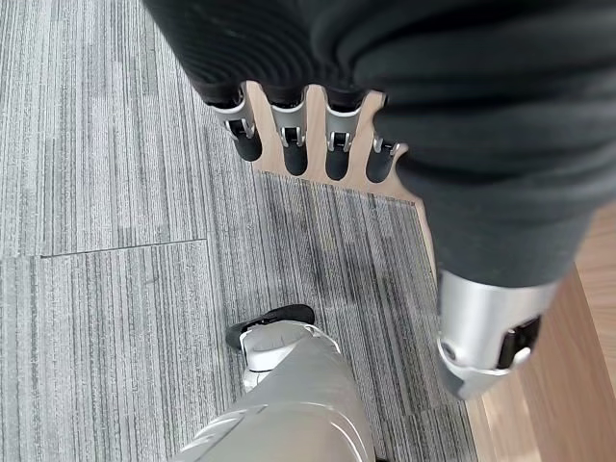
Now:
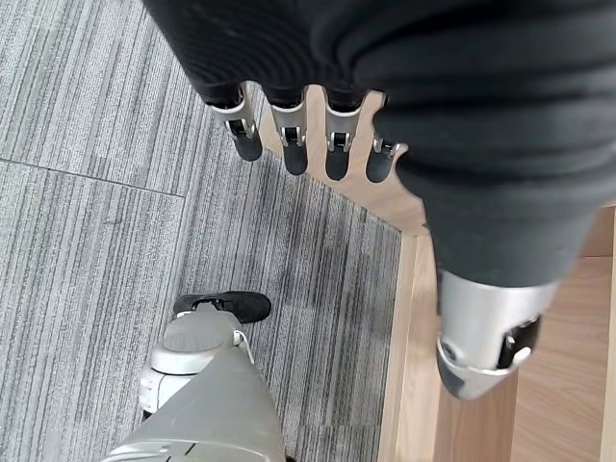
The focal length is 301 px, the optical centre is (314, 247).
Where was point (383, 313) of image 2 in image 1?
[425, 287]
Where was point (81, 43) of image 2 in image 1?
[82, 140]
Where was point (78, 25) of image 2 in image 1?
[76, 126]
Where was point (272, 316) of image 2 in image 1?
[318, 321]
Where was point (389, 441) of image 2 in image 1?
[478, 413]
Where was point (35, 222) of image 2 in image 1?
[86, 301]
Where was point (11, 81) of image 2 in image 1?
[35, 190]
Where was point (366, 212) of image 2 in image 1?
[373, 197]
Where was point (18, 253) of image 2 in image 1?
[80, 333]
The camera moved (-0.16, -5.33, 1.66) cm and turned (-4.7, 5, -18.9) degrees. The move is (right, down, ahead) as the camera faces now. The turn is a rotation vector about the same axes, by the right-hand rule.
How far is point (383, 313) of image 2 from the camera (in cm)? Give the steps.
Same point in image 1: (425, 287)
Lens distortion: small
With the camera's turn undone = (425, 287) rotated by (4.7, -5, 18.9) degrees = (381, 290)
Parallax in y = 290 - 313 = -23 px
Pixels from centre = 290 - 247 = 43 px
Depth = (focal length · move down - pixels from centre · move ahead) / parallax = (301 · (-5.33) - 43 · 1.66) / (-23) = (-1604.33 - 71.38) / (-23) = -1675.71 / (-23) = 72.9 cm
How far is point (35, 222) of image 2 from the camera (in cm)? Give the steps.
Same point in image 1: (86, 301)
Lens distortion: small
With the camera's turn undone = (86, 301) rotated by (4.7, -5, 18.9) degrees = (41, 193)
Parallax in y = 193 - 222 = -29 px
Pixels from centre = 193 - 247 = -54 px
Depth = (focal length · move down - pixels from centre · move ahead) / parallax = (301 · (-5.33) - (-54) · 1.66) / (-29) = (-1604.33 - (-89.64)) / (-29) = -1514.69 / (-29) = 52.2 cm
